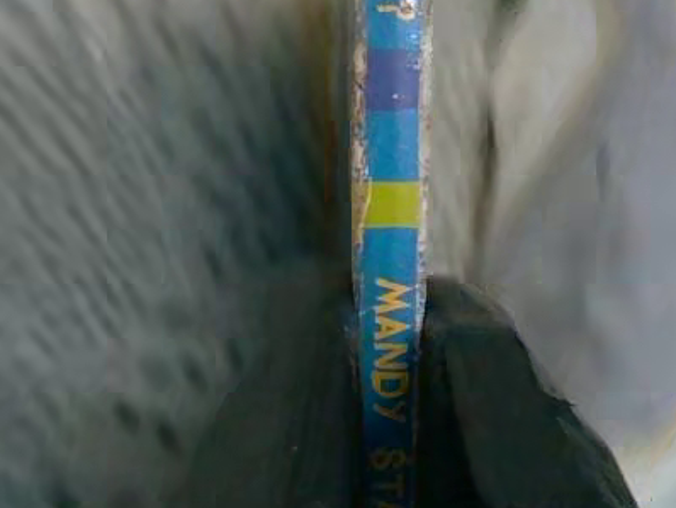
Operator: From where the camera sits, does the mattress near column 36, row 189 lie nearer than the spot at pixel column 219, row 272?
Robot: Yep.
